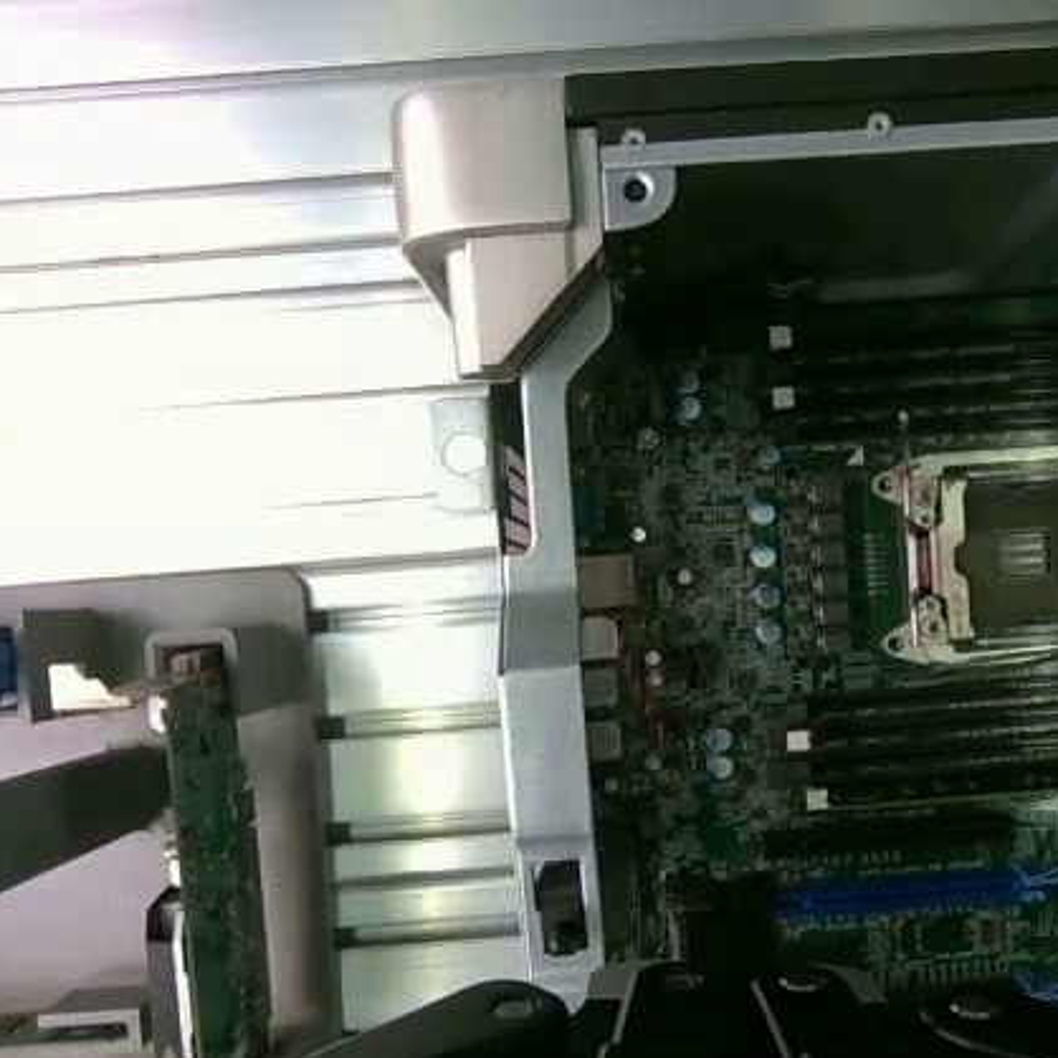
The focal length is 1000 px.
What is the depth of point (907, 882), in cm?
35.4
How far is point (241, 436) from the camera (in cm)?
36.6
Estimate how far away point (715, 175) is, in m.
0.206
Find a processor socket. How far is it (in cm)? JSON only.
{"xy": [1023, 532], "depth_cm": 35.0}
